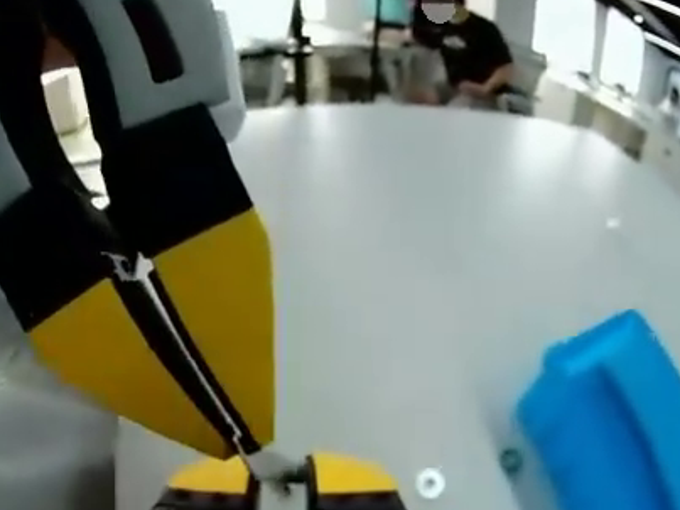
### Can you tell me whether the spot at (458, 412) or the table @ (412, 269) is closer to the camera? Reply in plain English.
That would be the spot at (458, 412).

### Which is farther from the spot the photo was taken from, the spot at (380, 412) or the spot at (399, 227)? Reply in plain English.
The spot at (399, 227), by depth.

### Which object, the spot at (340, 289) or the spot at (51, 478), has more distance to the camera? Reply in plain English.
It's the spot at (340, 289).

